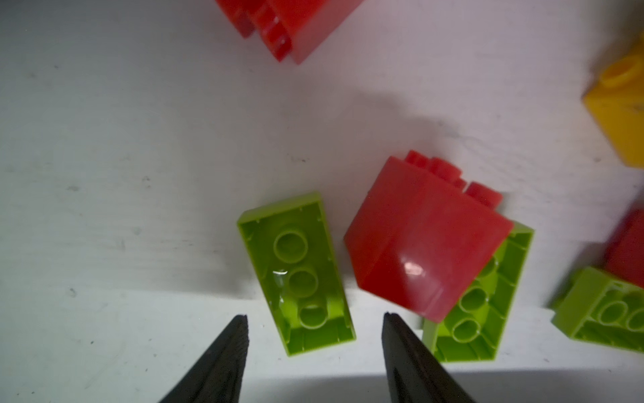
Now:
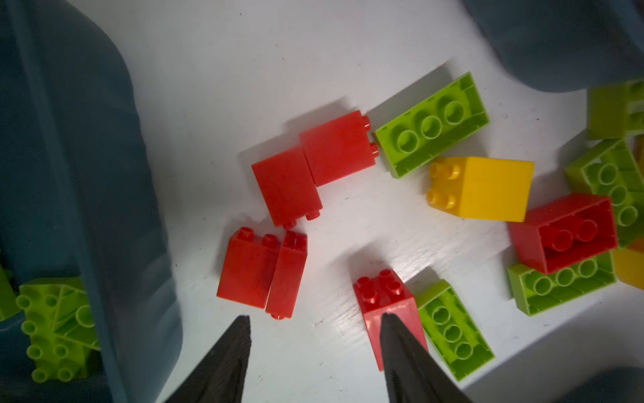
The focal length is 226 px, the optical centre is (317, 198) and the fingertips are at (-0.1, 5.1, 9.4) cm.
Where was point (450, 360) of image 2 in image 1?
[440, 332]
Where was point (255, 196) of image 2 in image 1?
out of view
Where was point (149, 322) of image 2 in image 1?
out of view
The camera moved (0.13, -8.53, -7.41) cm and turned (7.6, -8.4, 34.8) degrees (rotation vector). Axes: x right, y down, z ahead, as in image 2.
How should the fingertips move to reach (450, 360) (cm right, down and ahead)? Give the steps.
Same point in image 1: (440, 332)
Lens distortion: small
Without the rotation = (440, 332) rotated by (-7.6, 8.4, -34.8) degrees = (575, 266)
Shift in x = 575 − 450 = 125 px
Pixels from centre = 575 − 317 = 258 px
Depth = (focal length × move right − pixels from centre × move ahead) / shift = (226 × 0.13 − 258 × (-7.41)) / 125 = (29.38 − (-1911.78)) / 125 = 1941.16 / 125 = 15.5 cm
Right of the camera ≈ 9.2 cm
Down from the camera ≈ 10.4 cm
From the fingertips = (right, down, depth) − fingertips = (9.2, 10.4, 15.5) − (-0.1, 5.1, 9.4) = (9.3, 5.3, 6.1) cm
If I closed now, would that point be between the fingertips? no
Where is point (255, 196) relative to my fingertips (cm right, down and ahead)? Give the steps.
Same point in image 1: out of view, so can't triangulate
Depth ≈ 15.1 cm
Right of the camera = (x − centre x) × depth / focal length = (255 − 317) × 15.1 / 226 = -4.1 cm
Down from the camera = (y − centre y) × depth / focal length = (196 − 198) × 15.1 / 226 = -0.1 cm
From the fingertips = (right, down, depth) − fingertips = (-4.1, -0.1, 15.1) − (-0.1, 5.1, 9.4) = (-4.0, -5.2, 5.7) cm
If I closed now, would that point be between the fingertips? no
